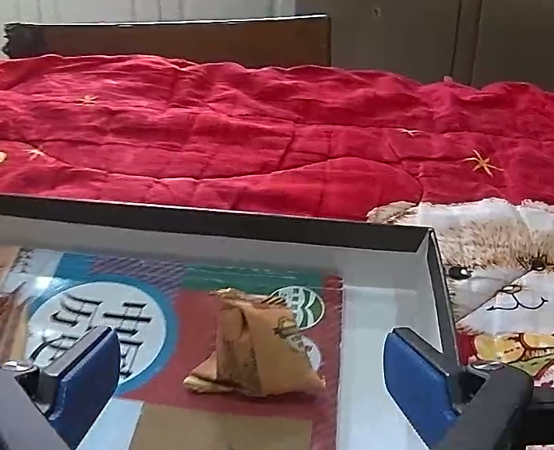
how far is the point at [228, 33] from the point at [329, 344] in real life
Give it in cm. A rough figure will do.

approximately 55 centimeters

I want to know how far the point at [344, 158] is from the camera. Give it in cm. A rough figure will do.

approximately 43 centimeters

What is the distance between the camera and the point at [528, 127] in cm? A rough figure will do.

approximately 49 centimeters

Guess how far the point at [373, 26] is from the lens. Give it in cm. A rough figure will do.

approximately 133 centimeters

